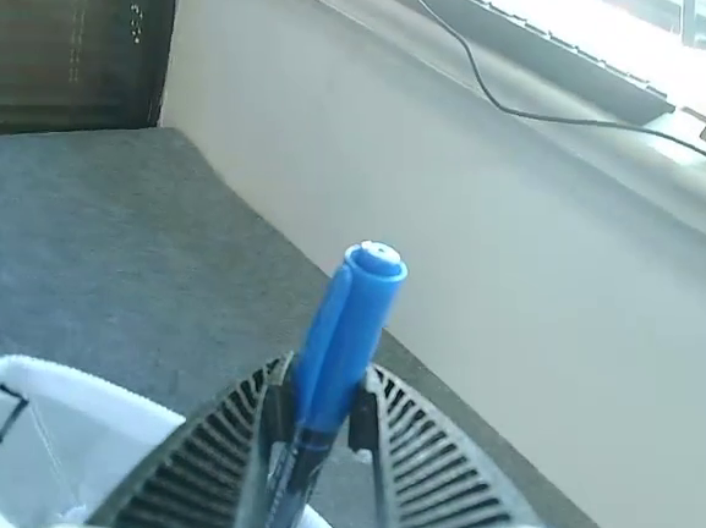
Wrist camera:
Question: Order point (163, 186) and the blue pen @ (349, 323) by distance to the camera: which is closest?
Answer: blue pen @ (349, 323)

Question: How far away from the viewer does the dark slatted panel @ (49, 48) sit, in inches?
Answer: 24

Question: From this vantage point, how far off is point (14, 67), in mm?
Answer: 608

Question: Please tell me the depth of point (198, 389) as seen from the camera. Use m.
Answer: 0.41

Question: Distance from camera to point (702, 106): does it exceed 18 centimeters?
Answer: Yes

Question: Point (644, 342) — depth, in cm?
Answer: 39

